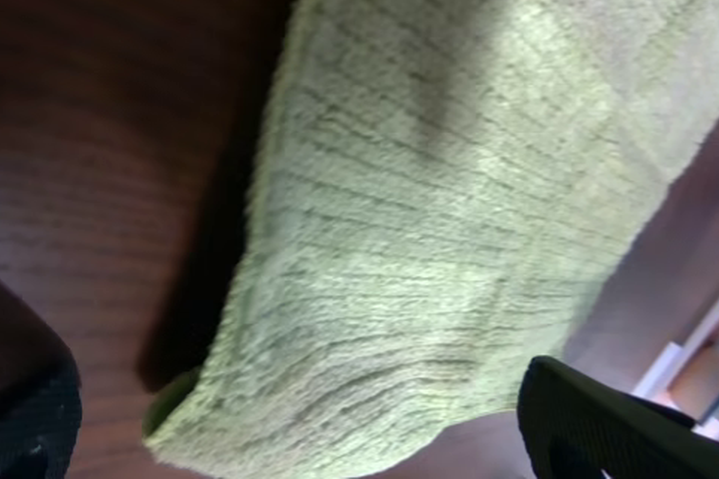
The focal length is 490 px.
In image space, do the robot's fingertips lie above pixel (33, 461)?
Yes
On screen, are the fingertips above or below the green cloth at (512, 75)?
Below
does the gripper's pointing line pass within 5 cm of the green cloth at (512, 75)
No
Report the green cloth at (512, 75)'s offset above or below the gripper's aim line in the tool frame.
4.7 cm up
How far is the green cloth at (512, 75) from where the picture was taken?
Roughly 13.4 cm
